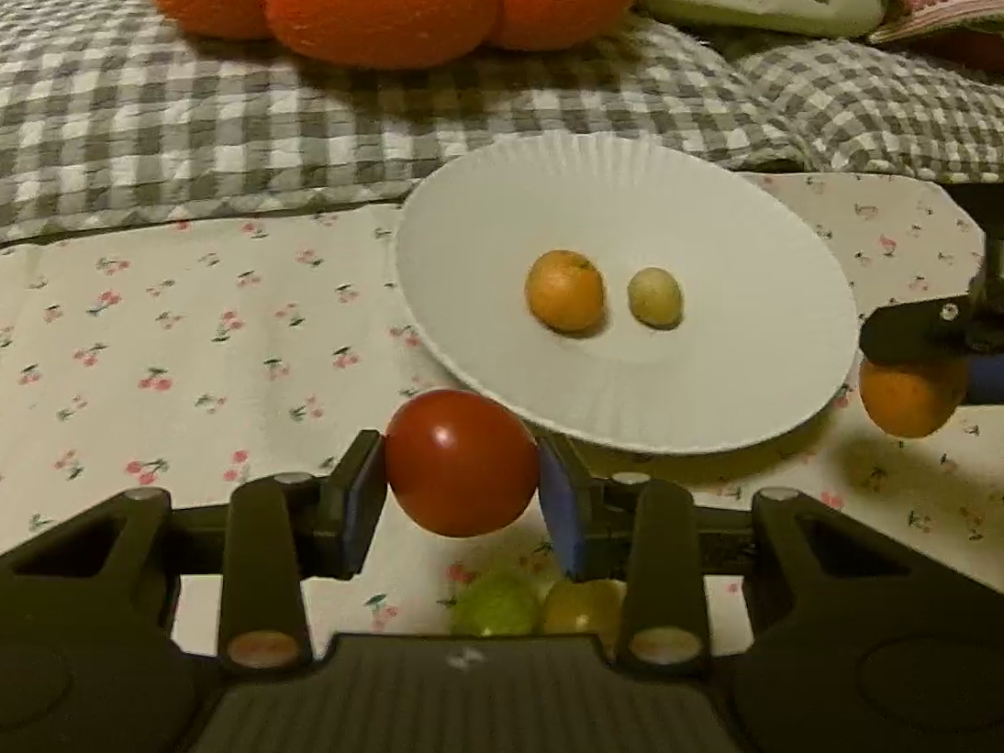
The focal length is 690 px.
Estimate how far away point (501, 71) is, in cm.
41.0
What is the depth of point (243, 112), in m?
0.359
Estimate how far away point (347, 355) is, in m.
0.291
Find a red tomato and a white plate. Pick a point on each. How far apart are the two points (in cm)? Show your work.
Red tomato: pixel (462, 462), depth ≈ 14.2 cm
White plate: pixel (749, 405), depth ≈ 24.7 cm
Difference in the image plane ≈ 11.1 cm
Depth difference = 24.7 - 14.2 = 10.5 cm
Straight-line distance = sqrt(difference in the image plane^2 + depth difference^2) = sqrt(11.1^2 + 10.5^2) = 15.3 cm
